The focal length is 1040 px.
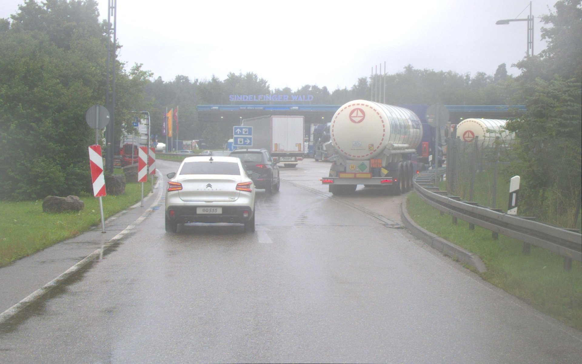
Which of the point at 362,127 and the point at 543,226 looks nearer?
the point at 543,226

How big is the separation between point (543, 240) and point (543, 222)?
27 centimetres

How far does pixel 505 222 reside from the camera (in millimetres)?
14947

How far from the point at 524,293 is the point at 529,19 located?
44827 mm

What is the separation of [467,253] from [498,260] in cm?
113

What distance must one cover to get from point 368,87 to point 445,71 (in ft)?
8.65

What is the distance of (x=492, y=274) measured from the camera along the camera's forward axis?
553 inches

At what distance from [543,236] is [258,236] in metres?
6.58

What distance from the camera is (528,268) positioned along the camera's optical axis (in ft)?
46.0

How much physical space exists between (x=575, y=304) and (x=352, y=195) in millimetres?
23996

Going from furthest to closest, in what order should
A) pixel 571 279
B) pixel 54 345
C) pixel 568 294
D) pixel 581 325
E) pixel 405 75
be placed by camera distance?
pixel 405 75 > pixel 571 279 > pixel 568 294 > pixel 581 325 > pixel 54 345

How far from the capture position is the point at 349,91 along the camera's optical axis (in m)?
35.3

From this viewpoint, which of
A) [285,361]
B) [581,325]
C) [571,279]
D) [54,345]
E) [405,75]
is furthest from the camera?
[405,75]

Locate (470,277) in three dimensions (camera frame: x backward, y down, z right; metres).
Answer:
(-14.63, 1.39, 2.56)

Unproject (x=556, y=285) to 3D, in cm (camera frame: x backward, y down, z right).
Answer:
(-1199, 123, 309)

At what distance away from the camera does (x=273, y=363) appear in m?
7.93

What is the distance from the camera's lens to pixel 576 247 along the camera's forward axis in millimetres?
11876

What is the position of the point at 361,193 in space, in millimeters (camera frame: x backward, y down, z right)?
(-35099, 523, 2432)

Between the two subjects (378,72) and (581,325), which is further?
(378,72)

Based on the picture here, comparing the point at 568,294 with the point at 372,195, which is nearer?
the point at 568,294

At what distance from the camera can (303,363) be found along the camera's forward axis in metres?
7.83

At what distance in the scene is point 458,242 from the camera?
17269 millimetres

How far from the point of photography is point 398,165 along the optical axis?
35015mm
